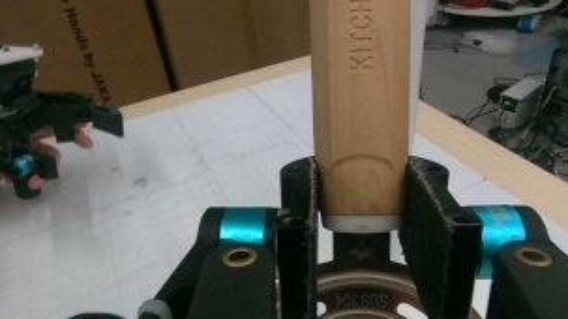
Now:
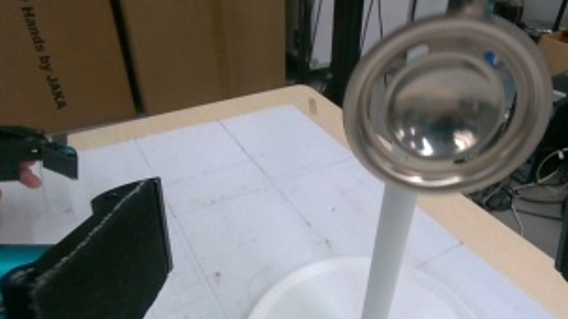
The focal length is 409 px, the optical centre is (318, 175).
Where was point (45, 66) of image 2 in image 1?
[90, 63]
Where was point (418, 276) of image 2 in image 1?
hidden
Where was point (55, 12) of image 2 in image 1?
[94, 10]
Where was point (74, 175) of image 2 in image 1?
[120, 133]
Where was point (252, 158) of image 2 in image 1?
[279, 117]
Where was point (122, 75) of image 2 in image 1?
[159, 67]
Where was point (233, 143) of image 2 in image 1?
[261, 105]
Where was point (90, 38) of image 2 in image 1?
[127, 33]
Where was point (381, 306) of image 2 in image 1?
hidden
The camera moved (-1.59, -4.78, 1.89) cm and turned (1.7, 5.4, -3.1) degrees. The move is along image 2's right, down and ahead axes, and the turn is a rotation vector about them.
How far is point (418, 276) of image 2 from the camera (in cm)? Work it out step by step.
Match in image 1: hidden, so can't triangulate
Depth ~ 38.8 cm
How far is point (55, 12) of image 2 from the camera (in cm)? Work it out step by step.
Match in image 1: (94, 10)
Lens distortion: small
With the camera's turn undone = (94, 10) rotated by (-1.7, -5.4, 3.1) degrees = (54, 2)
Parallax in y = 2 - 12 = -10 px
Pixels from centre = 2 - 175 = -173 px
Depth = (focal length * move down - pixels from centre * move ahead) / parallax = (409 * (-4.78) - (-173) * 1.89) / (-10) = (-1955.02 - (-326.97)) / (-10) = -1628.05 / (-10) = 162.8 cm
